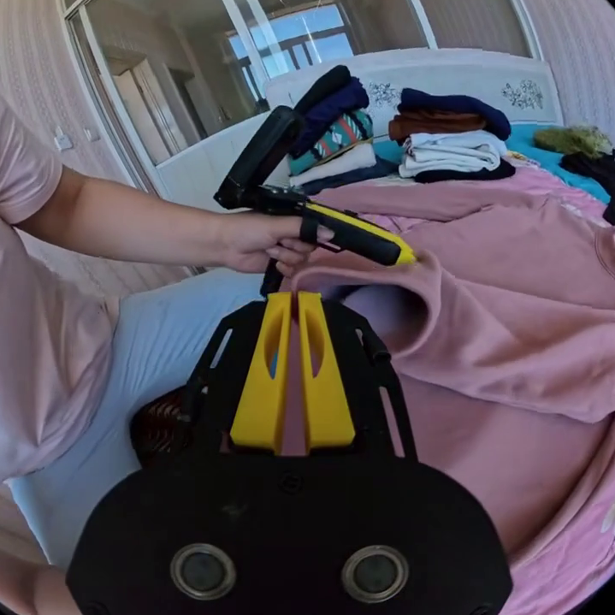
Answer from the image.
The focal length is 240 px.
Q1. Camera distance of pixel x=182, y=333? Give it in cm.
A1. 43.4

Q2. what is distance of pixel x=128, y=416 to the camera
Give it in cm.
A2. 36.6

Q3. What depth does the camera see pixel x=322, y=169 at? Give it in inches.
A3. 32.5

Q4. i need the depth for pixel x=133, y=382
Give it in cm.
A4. 36.9

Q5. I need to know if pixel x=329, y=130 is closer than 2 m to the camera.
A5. Yes.

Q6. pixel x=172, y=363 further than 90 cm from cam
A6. No.

